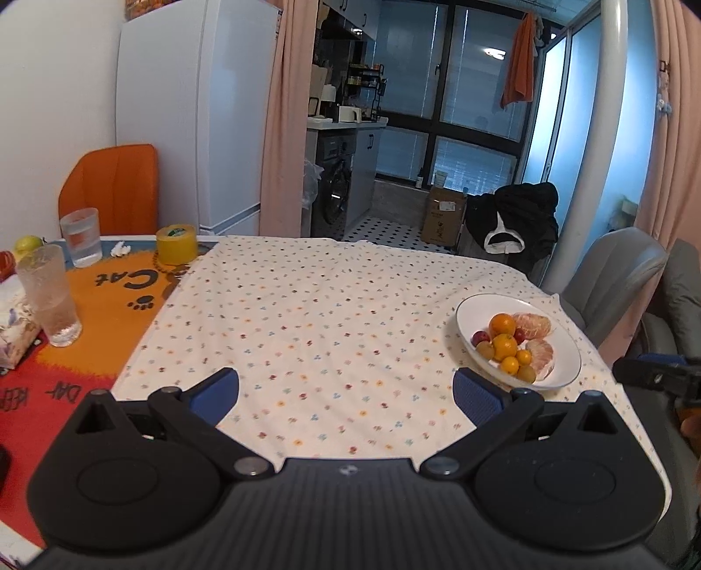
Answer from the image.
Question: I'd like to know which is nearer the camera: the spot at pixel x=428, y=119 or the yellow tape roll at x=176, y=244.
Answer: The yellow tape roll at x=176, y=244 is nearer the lens.

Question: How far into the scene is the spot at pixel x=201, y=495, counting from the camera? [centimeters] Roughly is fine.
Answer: 5 centimeters or so.

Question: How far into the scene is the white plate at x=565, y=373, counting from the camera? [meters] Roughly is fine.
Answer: Roughly 0.37 meters.

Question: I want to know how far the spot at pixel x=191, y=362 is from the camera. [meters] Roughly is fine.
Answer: I'd say 0.34 meters.

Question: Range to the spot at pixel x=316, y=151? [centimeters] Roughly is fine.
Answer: That's 162 centimeters.

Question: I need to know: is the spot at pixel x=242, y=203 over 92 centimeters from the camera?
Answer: Yes.

